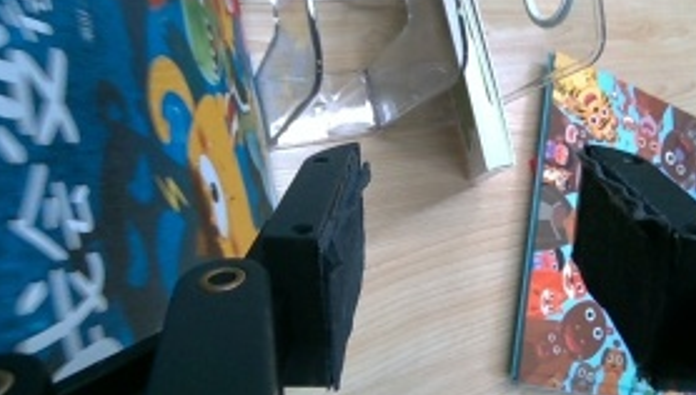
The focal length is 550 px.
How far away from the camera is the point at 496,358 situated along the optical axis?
393mm

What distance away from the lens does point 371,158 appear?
0.382m

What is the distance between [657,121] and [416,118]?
0.775 feet

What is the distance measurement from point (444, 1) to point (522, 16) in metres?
0.085

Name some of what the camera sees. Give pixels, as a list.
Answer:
- dark blue book (26, 116)

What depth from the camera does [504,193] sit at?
41.5cm

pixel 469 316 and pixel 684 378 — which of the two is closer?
pixel 684 378

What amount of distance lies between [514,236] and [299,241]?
14.32 inches

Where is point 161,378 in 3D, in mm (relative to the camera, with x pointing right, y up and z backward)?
(-18, -18, -58)

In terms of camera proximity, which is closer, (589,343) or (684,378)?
(684,378)

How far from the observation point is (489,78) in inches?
10.93

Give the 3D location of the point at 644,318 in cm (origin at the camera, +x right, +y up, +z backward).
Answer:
(4.4, -1.8, -7.6)

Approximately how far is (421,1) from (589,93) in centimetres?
21.0

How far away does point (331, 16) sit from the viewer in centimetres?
38.8

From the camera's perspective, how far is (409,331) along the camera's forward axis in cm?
37.4

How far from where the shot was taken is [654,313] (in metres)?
0.073

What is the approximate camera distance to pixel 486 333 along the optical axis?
0.394 m

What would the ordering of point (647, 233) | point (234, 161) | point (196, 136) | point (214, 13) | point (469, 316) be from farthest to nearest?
point (469, 316) > point (214, 13) > point (234, 161) > point (196, 136) > point (647, 233)
